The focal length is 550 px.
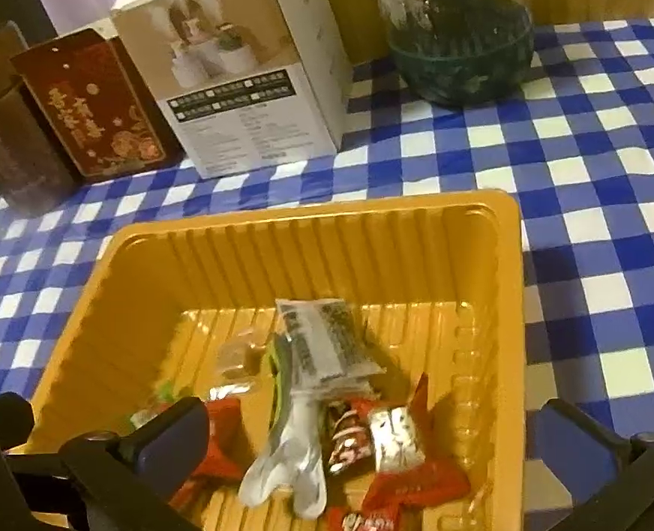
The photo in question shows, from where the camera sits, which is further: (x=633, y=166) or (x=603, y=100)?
(x=603, y=100)

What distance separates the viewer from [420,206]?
0.989ft

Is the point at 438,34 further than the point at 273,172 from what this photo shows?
No

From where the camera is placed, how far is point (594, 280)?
12.25 inches

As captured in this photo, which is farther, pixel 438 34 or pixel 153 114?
pixel 153 114

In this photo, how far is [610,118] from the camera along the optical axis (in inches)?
15.68

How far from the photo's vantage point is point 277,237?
0.340 m

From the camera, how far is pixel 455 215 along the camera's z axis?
296 millimetres

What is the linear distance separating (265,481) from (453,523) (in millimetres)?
95

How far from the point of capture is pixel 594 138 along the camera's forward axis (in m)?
0.389

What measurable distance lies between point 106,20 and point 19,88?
0.127m

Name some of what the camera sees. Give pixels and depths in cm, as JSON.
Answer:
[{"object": "orange plastic tray", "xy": [316, 216], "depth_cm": 32.4}, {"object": "grey-black sachet", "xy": [327, 341], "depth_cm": 30.0}, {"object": "red packet", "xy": [413, 484], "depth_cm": 25.0}, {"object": "white-and-green packet", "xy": [286, 465], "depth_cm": 26.9}]

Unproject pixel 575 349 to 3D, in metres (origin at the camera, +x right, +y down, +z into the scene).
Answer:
(0.137, 0.047, 0.288)

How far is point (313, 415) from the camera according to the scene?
0.289m

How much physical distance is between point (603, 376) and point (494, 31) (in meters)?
0.274

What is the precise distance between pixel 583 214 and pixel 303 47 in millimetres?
239

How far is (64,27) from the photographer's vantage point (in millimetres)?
1350

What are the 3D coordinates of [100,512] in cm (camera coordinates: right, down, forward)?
(-3.3, 3.5, 7.0)
